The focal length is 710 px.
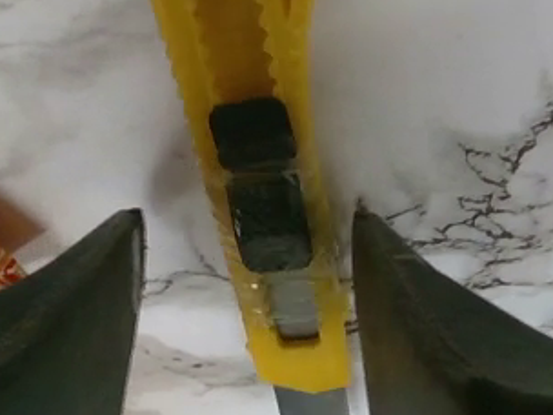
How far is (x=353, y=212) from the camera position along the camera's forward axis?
15.1 cm

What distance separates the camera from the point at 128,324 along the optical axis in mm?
134

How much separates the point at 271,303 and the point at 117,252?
4.2 centimetres

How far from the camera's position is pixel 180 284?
17.4cm

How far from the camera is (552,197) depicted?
0.460 feet

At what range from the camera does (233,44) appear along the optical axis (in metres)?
0.117

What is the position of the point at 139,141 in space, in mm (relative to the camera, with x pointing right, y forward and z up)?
(-29, 149, 14)

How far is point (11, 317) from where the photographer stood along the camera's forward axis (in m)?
0.090

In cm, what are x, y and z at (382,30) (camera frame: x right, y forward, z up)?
(1.9, 12.4, 3.1)

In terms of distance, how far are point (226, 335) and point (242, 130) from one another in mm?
74

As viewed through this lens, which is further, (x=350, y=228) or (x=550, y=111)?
(x=350, y=228)

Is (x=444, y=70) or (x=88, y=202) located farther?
(x=88, y=202)

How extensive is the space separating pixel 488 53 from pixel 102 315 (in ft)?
0.258

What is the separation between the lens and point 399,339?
9.2 centimetres

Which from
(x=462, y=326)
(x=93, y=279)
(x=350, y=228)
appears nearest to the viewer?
(x=462, y=326)

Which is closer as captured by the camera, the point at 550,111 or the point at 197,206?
the point at 550,111

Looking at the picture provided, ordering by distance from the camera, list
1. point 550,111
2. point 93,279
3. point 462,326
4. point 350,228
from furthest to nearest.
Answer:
point 350,228 > point 550,111 > point 93,279 > point 462,326

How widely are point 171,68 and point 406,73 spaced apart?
0.147 feet

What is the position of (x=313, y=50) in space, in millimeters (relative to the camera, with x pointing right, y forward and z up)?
(7, 128, 29)

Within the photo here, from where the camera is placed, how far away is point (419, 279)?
0.105 metres

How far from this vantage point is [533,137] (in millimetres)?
132

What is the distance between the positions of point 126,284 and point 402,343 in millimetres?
59

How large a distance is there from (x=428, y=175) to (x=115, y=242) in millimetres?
62
